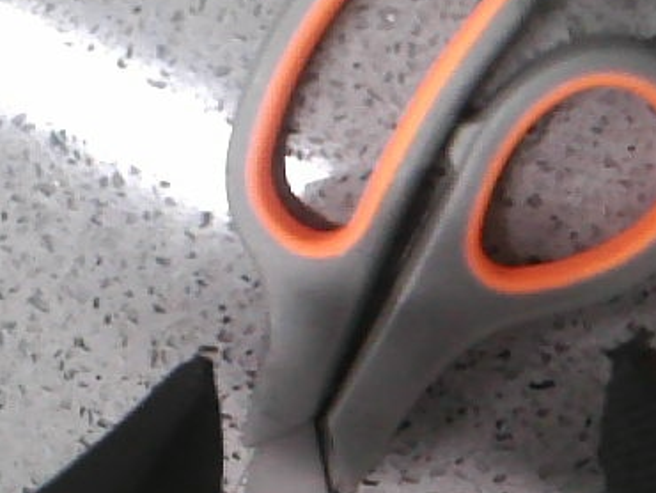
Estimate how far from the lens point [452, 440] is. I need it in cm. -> 16.9 centimeters
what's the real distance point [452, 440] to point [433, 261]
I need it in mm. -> 40 millimeters
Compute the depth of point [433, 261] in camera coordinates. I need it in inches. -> 5.9 inches
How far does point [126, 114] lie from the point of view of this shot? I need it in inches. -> 6.4 inches
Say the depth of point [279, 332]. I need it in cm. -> 15.9 centimeters
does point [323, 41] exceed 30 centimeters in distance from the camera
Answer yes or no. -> no
